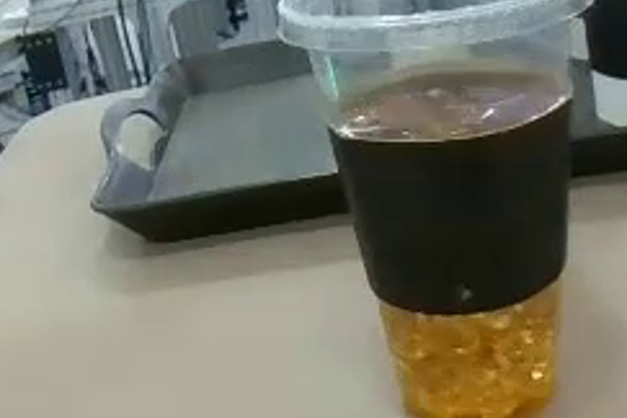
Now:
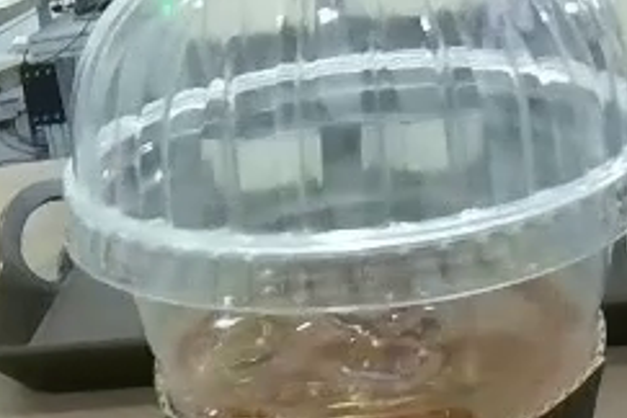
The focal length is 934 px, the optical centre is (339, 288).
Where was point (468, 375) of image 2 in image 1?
[500, 88]
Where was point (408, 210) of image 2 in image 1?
[468, 5]
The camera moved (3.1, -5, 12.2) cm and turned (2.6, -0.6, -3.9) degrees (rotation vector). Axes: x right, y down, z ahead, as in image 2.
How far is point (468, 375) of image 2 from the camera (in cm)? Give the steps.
Match in image 1: (500, 88)
Lens distortion: small
Without the rotation = (500, 88) rotated by (-2.6, 0.6, 3.9) degrees = (520, 143)
Parallax in y = 143 - 375 = -232 px
Pixels from centre = 143 - 288 = -145 px
Depth = (focal length * move down - pixels from centre * move ahead) / parallax = (934 * (-5) - (-145) * 12.2) / (-232) = (-4670 - (-1769)) / (-232) = -2901 / (-232) = 12.5 cm
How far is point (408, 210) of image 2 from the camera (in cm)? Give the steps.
Match in image 1: (468, 5)
Lens distortion: too large to triangulate
Depth by eye: about 11.1 cm
